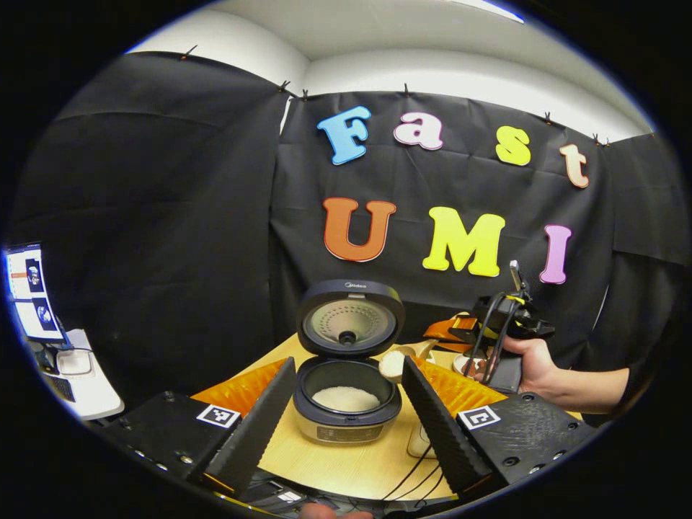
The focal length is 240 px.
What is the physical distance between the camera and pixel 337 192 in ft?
3.187

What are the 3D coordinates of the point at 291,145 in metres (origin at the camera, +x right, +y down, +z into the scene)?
(-0.272, -0.627, 0.976)

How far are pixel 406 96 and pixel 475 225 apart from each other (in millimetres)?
770

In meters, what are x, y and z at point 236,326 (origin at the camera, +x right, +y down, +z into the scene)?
(-0.500, 0.340, 0.914)

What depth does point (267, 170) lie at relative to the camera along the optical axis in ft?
3.101

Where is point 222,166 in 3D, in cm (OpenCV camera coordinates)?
(-50.2, -42.4, 76.2)

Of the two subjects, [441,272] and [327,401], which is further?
[441,272]

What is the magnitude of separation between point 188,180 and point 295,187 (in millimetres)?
488

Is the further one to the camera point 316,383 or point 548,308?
point 548,308

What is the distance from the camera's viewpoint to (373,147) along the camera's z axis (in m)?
0.898

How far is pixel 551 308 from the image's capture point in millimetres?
678

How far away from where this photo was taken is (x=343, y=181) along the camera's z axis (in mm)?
958

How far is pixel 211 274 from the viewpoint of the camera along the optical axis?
0.809m

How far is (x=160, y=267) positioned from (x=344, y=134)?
3.255ft

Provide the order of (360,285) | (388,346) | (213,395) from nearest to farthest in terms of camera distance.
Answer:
(213,395) → (360,285) → (388,346)

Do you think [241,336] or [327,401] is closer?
[327,401]

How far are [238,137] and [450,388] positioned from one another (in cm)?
108.8

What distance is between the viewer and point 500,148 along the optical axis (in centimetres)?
74.3

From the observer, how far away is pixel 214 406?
0.213 ft

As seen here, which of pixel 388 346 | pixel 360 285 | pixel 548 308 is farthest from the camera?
pixel 548 308

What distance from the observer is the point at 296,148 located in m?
0.975

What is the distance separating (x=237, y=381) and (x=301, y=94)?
1404mm

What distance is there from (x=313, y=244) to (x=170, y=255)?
2.011 ft
